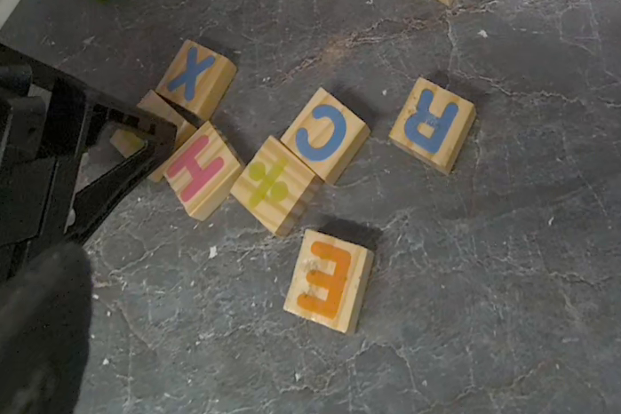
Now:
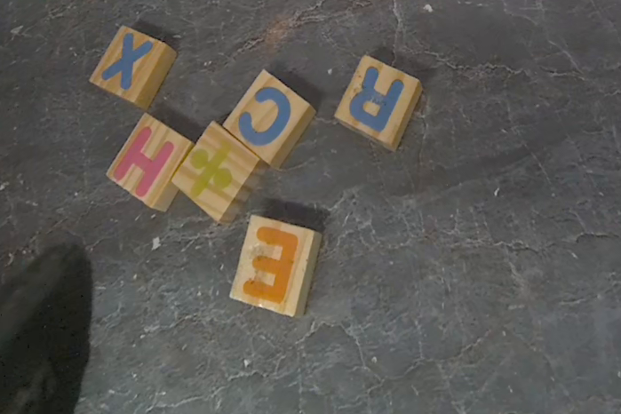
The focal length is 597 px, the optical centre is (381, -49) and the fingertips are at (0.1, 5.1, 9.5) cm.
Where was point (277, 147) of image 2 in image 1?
[332, 164]
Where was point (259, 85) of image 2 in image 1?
[316, 103]
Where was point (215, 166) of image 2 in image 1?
[272, 179]
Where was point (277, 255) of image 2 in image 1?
[330, 271]
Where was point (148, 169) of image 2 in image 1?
[198, 177]
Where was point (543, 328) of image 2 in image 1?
[598, 364]
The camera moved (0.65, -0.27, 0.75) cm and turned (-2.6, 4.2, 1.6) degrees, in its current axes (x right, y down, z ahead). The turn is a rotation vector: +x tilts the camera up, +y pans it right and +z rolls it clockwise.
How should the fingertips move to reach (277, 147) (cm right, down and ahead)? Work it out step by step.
Match in image 1: (332, 164)
Lens distortion: small
Without the rotation = (332, 164) rotated by (2.6, -4.2, -1.6) degrees = (294, 137)
Disparity in x = 294 - 277 = 17 px
Pixels from centre = 294 - 381 = -87 px
Depth = (focal length * move right - pixels from centre * move ahead) / disparity = (597 * 0.65 - (-87) * 0.75) / 17 = (388.05 - (-65.25)) / 17 = 453.3 / 17 = 26.7 cm
Right of the camera ≈ -4.6 cm
Down from the camera ≈ 8.2 cm
From the fingertips = (right, down, depth) - fingertips = (-4.6, 8.2, 26.7) - (0.1, 5.1, 9.5) = (-4.7, 3.1, 17.2) cm
Between the fingers? no
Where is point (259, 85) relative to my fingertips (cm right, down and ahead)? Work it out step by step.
Match in image 1: (316, 103)
Lens distortion: small
Without the rotation = (316, 103) rotated by (2.6, -4.2, -1.6) degrees = (276, 78)
Disparity in x = 276 - 259 = 17 px
Pixels from centre = 276 - 381 = -105 px
Depth = (focal length * move right - pixels from centre * move ahead) / disparity = (597 * 0.65 - (-105) * 0.75) / 17 = (388.05 - (-78.75)) / 17 = 466.8 / 17 = 27.5 cm
Right of the camera ≈ -5.6 cm
Down from the camera ≈ 5.8 cm
From the fingertips = (right, down, depth) - fingertips = (-5.6, 5.8, 27.5) - (0.1, 5.1, 9.5) = (-5.7, 0.7, 18.0) cm
Between the fingers? no
